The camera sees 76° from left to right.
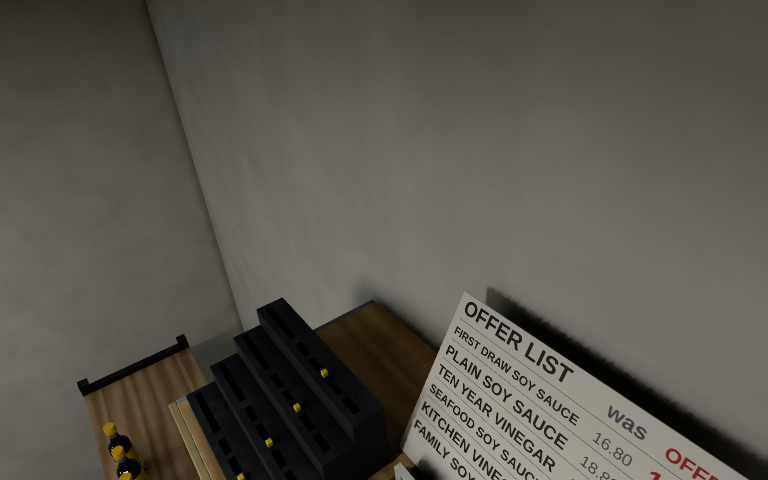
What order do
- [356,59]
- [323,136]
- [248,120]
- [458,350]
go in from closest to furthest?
1. [458,350]
2. [356,59]
3. [323,136]
4. [248,120]

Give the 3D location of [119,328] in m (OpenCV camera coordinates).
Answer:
(-1.315, 0.440, 2.432)

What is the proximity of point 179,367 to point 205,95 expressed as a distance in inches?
42.48

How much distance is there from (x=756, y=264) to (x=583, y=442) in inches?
11.54

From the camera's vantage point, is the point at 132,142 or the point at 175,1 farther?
the point at 132,142

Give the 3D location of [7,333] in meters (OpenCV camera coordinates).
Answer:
(-1.646, 0.409, 2.138)

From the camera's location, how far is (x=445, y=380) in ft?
2.571

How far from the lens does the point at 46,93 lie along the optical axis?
6.173 ft

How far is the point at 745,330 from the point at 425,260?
0.539m

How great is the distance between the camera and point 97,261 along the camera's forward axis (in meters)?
2.242

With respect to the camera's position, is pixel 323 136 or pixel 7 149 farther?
pixel 7 149

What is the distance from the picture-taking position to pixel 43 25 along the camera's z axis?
5.892ft

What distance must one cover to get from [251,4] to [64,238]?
1539 millimetres

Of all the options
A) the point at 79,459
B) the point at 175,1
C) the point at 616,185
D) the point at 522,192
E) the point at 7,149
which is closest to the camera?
the point at 616,185

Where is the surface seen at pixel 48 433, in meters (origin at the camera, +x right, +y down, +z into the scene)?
(-1.668, 0.962, 2.431)

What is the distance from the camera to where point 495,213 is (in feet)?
2.423

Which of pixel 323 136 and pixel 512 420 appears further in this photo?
pixel 323 136

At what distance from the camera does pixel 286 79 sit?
1.160 metres

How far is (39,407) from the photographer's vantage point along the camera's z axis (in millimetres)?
2352

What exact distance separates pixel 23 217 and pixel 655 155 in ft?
7.561

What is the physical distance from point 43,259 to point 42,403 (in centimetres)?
76.6

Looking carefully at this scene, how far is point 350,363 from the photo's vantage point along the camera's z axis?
1019 millimetres

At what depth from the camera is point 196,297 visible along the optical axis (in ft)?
8.590
